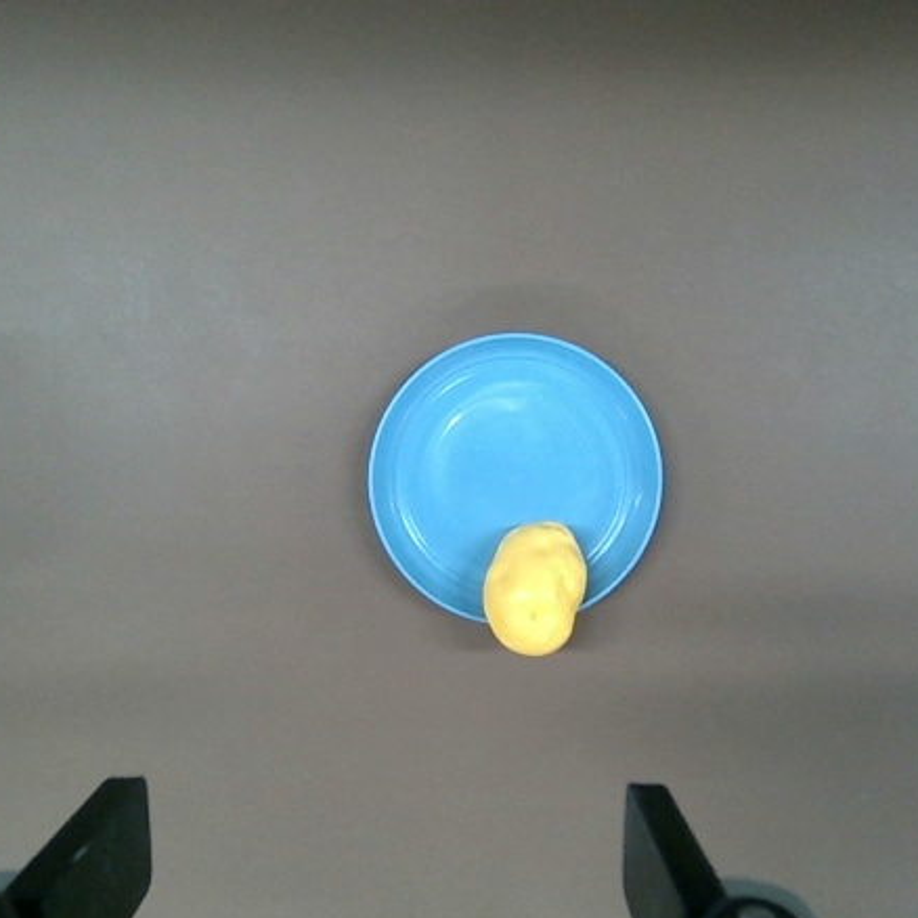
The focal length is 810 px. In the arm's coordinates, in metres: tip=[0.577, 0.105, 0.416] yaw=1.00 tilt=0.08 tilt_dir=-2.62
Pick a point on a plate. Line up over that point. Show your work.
Plate: at (514, 430)
Going straight down, the gripper lands at: (468, 543)
Gap right in the image ≈ 0.033 m
Gap up in the image ≈ 0.078 m
Image right, in the arm's axes = (cos(yaw), sin(yaw)) = (cos(1.00), sin(1.00)) = (0.540, 0.841)
Image up, in the arm's axes = (-sin(yaw), cos(yaw)) = (-0.841, 0.540)
Move = gap right * image right + gap up * image up = 0.033 * (0.540, 0.841) + 0.078 * (-0.841, 0.540) = (-0.048, 0.070) m
Goal = tip + move = (0.577, 0.105) + (-0.048, 0.070) = (0.529, 0.175) m
Length of the move = sqrt((-0.048)^2 + 0.070^2) = 0.085 m
Lined up to begin with (within 0.02 m)? 0.085 >= 0.02, so no
